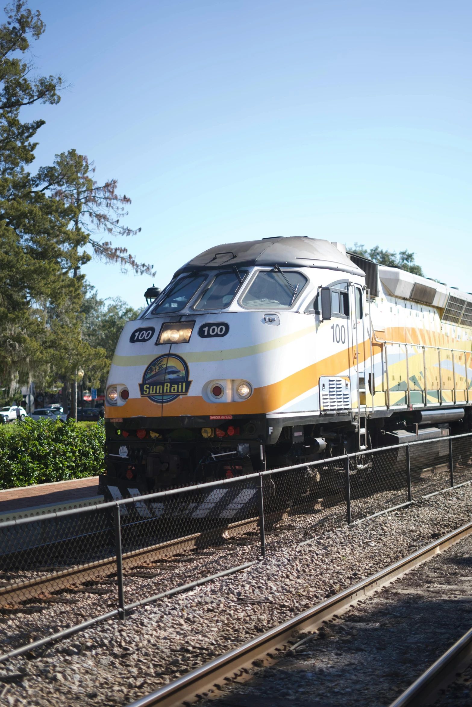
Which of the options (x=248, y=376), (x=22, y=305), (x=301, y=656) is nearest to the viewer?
(x=301, y=656)

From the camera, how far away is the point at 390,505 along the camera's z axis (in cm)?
1144

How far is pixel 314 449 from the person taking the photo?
384 inches

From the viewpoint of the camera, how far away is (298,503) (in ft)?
34.6

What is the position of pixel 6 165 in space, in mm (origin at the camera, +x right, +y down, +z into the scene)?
(-9540, -7854, 27625)

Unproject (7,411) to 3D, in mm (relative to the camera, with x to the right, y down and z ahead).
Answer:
(-17802, 4515, 51688)

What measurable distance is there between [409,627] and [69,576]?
3530 millimetres

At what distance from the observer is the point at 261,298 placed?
31.9 ft

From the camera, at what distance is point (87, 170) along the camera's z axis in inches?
1378

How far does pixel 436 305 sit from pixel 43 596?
11.8m

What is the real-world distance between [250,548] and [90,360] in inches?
900

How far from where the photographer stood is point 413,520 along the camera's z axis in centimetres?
1036

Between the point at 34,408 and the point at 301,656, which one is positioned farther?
the point at 34,408

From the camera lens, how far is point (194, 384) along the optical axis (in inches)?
357

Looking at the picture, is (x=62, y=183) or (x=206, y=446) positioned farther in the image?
(x=62, y=183)

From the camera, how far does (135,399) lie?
375 inches

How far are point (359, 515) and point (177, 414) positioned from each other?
358 centimetres

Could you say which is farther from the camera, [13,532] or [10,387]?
[10,387]

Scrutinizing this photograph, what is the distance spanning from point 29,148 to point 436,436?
21.2m

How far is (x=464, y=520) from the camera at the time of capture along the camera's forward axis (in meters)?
10.5

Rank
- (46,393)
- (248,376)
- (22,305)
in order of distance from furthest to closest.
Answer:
(46,393) → (22,305) → (248,376)

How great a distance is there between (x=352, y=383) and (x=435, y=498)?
3205mm

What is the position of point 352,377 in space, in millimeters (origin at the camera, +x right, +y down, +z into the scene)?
(1893, 394, 10781)
